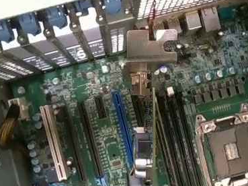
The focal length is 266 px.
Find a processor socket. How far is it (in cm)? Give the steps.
Location: (233, 152)
Endpoints: (223, 118), (240, 185)
Apparent span = √((240 - 223)² + (185 - 118)²) = 69 px
Real span ≈ 8.0 cm
Depth = focal length × real span / apparent span = 266 × 8.0 / 69 = 30.8 cm
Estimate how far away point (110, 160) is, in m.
0.31
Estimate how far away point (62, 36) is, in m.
0.20
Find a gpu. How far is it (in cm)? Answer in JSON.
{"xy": [142, 149], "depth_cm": 14.6}
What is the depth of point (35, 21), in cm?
18.3
